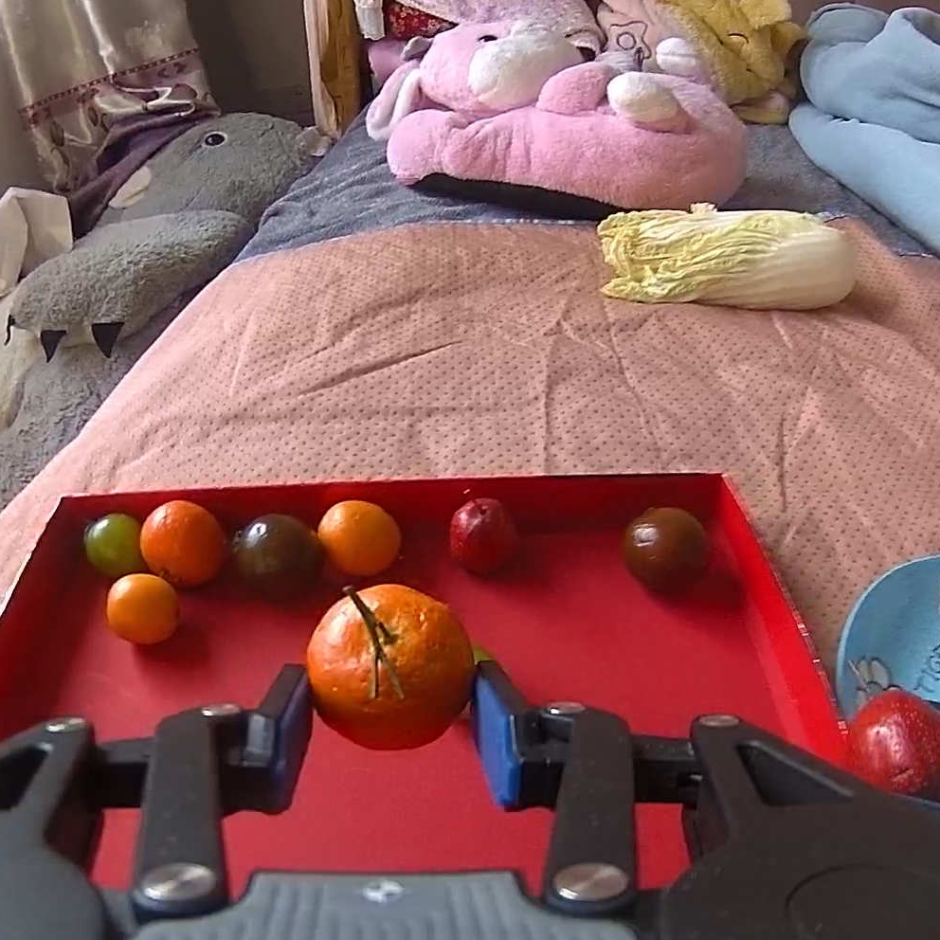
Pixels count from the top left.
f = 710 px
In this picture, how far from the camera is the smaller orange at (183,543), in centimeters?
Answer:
30.2 centimeters, roughly.
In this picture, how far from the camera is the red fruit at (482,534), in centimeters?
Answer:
30.3 centimeters, roughly.
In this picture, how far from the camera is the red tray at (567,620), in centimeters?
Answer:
29.5 centimeters, roughly.
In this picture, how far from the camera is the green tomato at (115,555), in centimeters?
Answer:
31.2 centimeters, roughly.
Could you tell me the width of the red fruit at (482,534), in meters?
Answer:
roughly 0.031 meters
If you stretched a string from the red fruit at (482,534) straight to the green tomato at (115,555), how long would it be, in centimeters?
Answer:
roughly 16.9 centimeters
